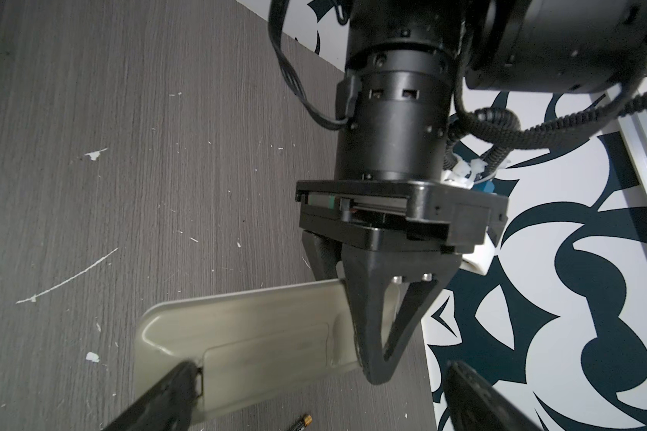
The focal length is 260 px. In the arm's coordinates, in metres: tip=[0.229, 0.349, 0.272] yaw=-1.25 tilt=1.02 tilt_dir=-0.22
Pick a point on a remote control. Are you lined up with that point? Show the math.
Remote control: at (250, 333)
Where the gripper would land if it went straight down: (281, 367)
Error right in the image ~ -0.016 m
Error up in the image ~ 0.013 m
Image right, in the arm's axes = (cos(yaw), sin(yaw)) = (cos(-1.25), sin(-1.25)) = (0.315, -0.949)
Image up, in the arm's axes = (-sin(yaw), cos(yaw)) = (0.949, 0.315)
Move = error right * image right + error up * image up = -0.016 * (0.315, -0.949) + 0.013 * (0.949, 0.315) = (0.007, 0.019) m
New position = tip + move = (0.229, 0.349) + (0.007, 0.019) = (0.236, 0.368) m
Length of the move = sqrt(0.007**2 + 0.019**2) = 0.02025 m
Lined up (within 0.02 m)? 0.02025 >= 0.02, so no
